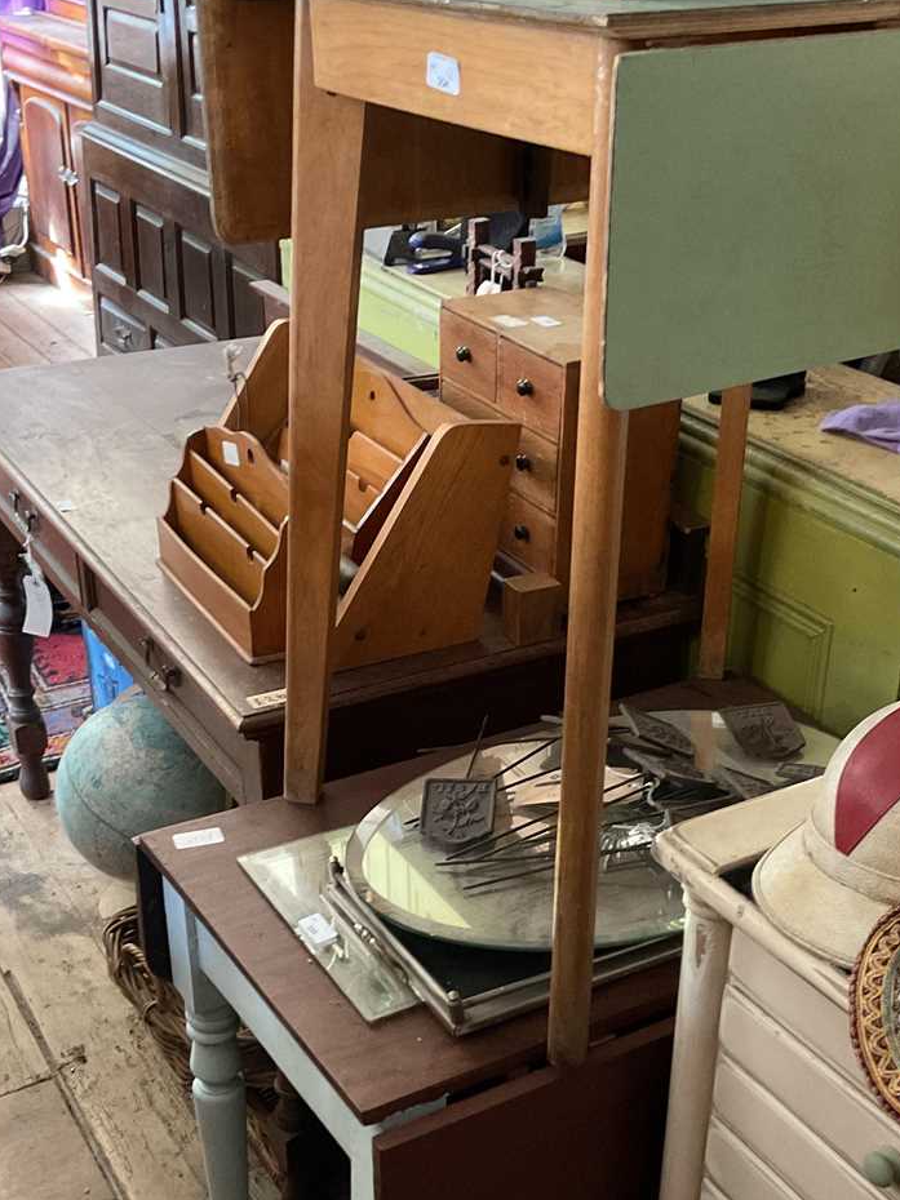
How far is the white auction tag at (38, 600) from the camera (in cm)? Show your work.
Endpoints: (34, 563), (35, 638)
Real size ~ 13.4 cm
Apparent size = sqrt((35 - 34)**2 + (638 - 563)**2) = 75 px
Focal length ~ 1590 px
Distance from the camera = focal length * real size / apparent size = 1590 * 13.4 / 75 = 284.1 cm
